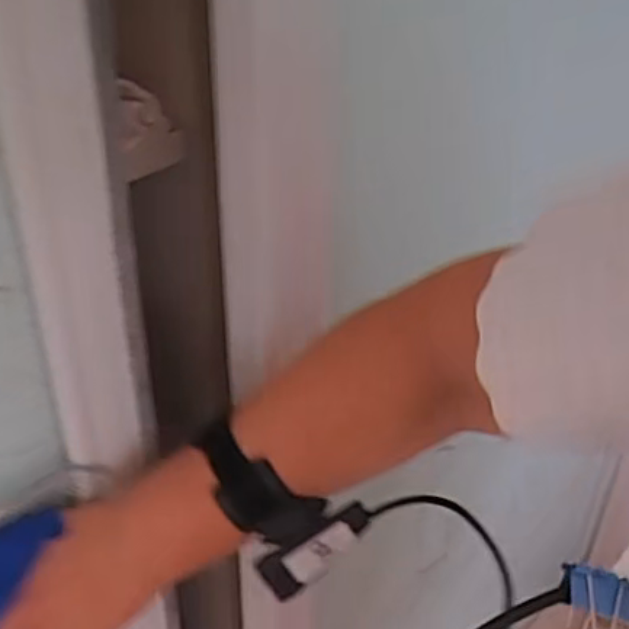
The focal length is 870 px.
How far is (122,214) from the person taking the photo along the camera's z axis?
1.435ft

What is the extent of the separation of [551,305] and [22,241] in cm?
24.1

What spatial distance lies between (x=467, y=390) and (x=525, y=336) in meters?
0.084

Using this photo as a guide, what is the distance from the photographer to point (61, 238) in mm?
422

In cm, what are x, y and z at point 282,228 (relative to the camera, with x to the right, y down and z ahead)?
(-1.7, -4.3, 45.8)

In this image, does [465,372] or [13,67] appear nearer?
[13,67]

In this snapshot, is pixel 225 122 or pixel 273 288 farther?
pixel 273 288

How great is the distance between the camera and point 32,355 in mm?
443

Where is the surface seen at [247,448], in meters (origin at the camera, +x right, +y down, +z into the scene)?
(-0.035, 0.070, 0.443)

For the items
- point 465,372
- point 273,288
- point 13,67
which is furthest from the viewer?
point 273,288

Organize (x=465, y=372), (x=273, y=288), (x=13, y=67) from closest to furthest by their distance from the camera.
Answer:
(x=13, y=67) → (x=465, y=372) → (x=273, y=288)

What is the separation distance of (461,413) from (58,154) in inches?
8.91

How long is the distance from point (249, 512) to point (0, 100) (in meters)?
0.230

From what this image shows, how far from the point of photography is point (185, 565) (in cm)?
46.0

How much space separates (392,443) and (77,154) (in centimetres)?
20.5

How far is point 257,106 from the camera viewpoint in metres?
0.383

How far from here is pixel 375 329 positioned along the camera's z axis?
423 millimetres

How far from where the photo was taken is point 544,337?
1.086 ft

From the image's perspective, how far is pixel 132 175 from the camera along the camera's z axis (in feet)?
1.569

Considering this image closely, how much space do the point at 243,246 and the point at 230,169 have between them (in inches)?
2.20

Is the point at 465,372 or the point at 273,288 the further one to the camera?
the point at 273,288

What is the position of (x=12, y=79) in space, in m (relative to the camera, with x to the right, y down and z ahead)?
(-0.127, -0.097, 0.373)

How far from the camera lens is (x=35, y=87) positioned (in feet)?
1.247
